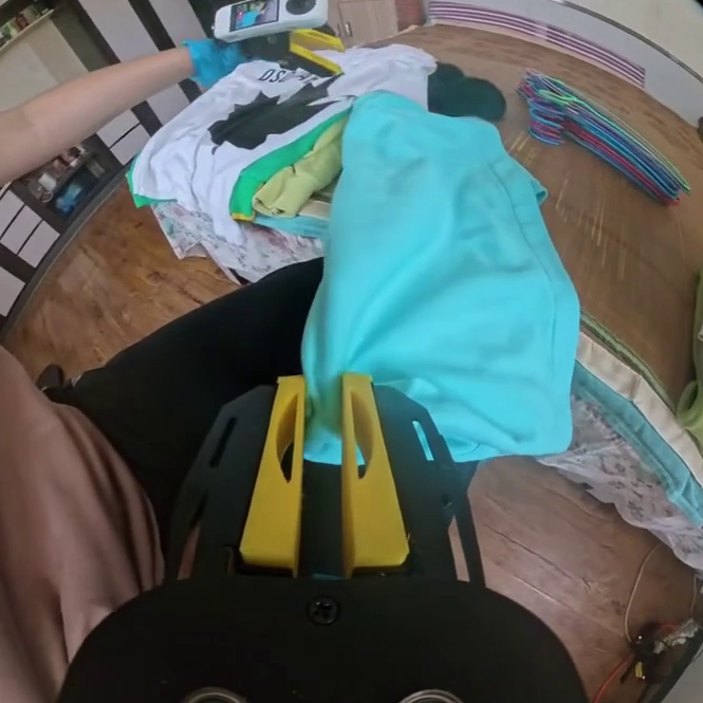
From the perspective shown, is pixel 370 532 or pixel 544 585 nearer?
pixel 370 532

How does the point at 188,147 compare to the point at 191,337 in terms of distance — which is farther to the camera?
the point at 188,147

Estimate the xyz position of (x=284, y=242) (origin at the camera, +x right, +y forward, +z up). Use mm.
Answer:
(-127, 550, 215)

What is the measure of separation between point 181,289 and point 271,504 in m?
1.530

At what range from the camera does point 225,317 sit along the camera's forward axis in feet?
1.051

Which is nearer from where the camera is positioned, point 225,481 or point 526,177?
point 225,481

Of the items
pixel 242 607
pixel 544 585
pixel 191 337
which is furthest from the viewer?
pixel 544 585

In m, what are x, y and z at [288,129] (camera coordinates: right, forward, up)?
(-0.107, 0.459, 0.416)

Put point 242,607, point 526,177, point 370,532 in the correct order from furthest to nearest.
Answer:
point 526,177, point 370,532, point 242,607

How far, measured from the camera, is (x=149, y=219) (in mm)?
1670

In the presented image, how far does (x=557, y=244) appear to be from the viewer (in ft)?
1.198

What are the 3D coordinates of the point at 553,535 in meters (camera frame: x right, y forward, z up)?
(0.658, 0.696, -0.554)

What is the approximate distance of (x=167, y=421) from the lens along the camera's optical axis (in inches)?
9.73

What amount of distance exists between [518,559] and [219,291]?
155.3cm

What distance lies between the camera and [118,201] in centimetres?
197.8

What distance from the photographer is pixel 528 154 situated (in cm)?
46.2

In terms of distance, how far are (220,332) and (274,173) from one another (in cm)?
30.6

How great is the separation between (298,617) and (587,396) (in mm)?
437

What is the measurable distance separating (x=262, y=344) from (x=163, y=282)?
4.635 feet

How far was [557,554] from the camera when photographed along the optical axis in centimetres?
66.7

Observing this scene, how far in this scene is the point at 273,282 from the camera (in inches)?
13.81

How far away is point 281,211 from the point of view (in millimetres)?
449

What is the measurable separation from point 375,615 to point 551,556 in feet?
3.506
